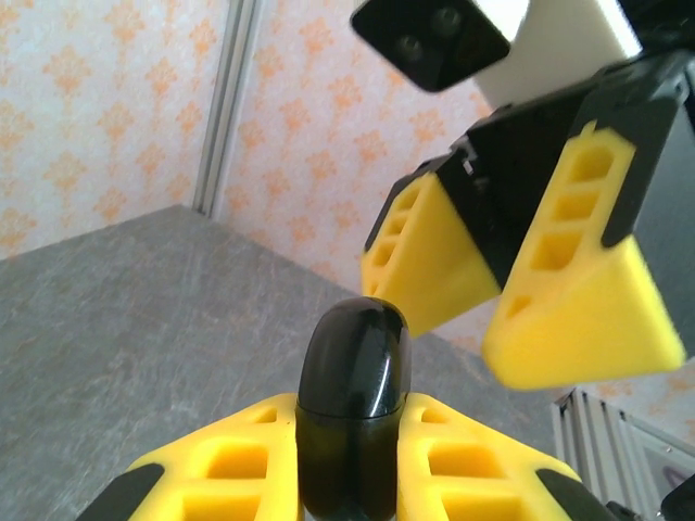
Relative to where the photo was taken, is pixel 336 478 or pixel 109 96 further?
pixel 109 96

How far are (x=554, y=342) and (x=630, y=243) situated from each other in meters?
0.03

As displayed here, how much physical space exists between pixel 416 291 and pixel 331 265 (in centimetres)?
63.2

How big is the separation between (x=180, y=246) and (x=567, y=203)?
2.090 ft

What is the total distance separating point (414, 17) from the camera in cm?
13.1

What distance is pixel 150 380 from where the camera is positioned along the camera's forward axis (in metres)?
0.43

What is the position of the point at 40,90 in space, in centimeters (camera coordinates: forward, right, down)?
(47.1, -33.5, -19.0)

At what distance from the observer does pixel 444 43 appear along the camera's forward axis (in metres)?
0.14

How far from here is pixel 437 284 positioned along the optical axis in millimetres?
156

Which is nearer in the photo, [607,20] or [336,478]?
[336,478]

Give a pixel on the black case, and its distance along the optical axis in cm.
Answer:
[353,364], 7.7 cm

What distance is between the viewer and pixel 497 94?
0.16 m

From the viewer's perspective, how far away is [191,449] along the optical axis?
6.6cm

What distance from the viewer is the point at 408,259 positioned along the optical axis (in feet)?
0.49

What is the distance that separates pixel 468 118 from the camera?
616 mm

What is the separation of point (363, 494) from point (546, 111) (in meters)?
0.12

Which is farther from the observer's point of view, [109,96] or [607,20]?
[109,96]

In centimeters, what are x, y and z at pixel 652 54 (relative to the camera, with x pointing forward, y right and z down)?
(12.0, 8.8, -5.8)
